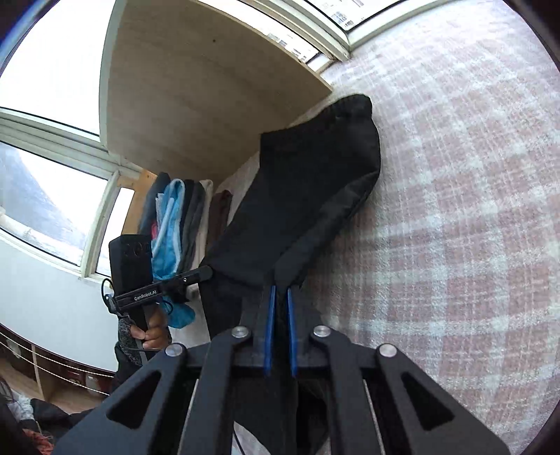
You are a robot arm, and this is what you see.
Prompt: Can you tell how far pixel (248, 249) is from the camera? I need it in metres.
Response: Roughly 0.254 m

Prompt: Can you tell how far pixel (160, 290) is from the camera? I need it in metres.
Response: Roughly 0.245 m

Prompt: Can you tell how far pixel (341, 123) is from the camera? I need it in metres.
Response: Roughly 0.212 m

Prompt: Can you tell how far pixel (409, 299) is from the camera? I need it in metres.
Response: Roughly 0.149 m

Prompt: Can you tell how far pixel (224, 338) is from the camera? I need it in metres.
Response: Roughly 0.073 m

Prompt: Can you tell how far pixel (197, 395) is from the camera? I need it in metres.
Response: Roughly 0.046 m

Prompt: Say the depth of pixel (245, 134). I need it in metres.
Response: Roughly 0.425 m

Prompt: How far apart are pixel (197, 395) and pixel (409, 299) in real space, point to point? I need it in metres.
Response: Roughly 0.165 m

